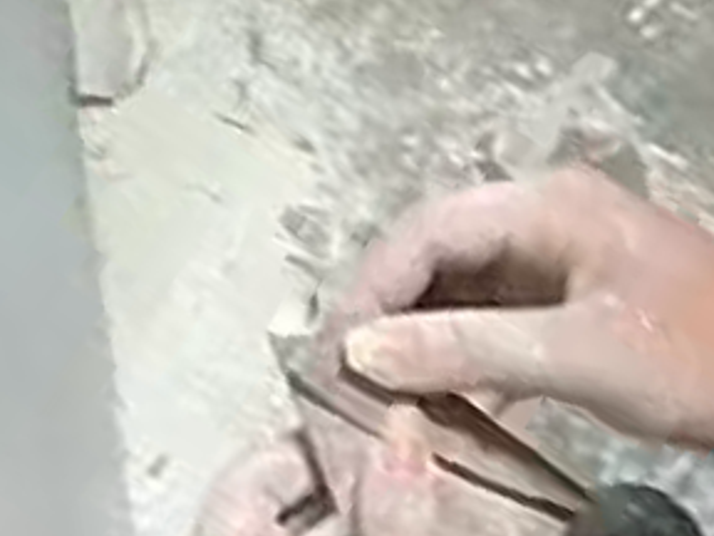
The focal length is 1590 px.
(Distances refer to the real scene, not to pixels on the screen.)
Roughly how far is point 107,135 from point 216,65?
12.6 centimetres

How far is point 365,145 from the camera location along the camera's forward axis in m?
1.545

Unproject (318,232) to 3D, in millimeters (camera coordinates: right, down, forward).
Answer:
(-37, -35, 1535)

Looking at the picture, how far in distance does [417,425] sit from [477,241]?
0.172 feet

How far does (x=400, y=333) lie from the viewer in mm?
413

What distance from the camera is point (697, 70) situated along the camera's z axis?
1.537m

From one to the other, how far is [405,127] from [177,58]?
232mm

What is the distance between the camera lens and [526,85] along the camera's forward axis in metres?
1.544

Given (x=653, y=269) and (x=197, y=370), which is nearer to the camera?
(x=653, y=269)

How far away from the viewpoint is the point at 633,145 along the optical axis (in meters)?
1.525

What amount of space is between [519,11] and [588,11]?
68mm

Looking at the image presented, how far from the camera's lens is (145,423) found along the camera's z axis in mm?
1461

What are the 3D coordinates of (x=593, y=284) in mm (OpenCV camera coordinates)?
(62, 4, 414)

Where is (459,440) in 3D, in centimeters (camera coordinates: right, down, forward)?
(2.8, 4.6, 42.9)

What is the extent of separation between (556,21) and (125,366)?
53.2cm

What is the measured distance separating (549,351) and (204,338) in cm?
110.9

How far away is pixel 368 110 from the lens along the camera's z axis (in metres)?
1.553

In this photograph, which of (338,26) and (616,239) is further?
(338,26)

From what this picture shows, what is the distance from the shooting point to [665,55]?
5.055 feet

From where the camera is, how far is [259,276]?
4.967ft
